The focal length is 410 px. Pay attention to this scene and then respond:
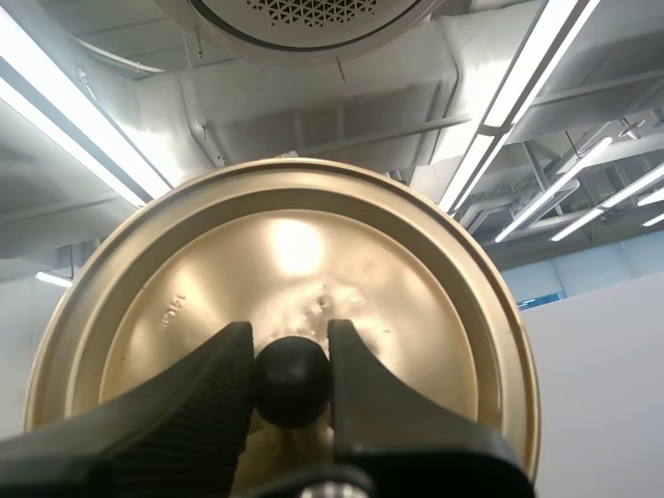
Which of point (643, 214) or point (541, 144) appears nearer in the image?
point (541, 144)

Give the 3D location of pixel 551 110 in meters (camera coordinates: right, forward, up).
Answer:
(1.284, 2.422, 0.831)

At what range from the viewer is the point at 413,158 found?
105.44 inches

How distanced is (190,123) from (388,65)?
987mm

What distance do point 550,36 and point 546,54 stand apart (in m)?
0.105

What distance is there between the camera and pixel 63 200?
2.246 meters

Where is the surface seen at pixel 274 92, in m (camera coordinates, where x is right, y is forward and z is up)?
(-0.307, 1.906, 0.734)

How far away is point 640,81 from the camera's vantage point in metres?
2.343

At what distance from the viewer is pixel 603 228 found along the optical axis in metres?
5.144

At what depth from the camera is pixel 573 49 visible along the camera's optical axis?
6.286 feet

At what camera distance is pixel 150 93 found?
189.1 cm

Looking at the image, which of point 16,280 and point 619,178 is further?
point 619,178

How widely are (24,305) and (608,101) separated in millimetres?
4609

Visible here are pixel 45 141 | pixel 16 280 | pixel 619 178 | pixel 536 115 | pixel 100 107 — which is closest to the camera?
pixel 100 107

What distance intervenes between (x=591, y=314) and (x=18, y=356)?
160.31 inches

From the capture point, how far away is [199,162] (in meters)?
2.206

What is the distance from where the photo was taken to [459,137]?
99.64 inches

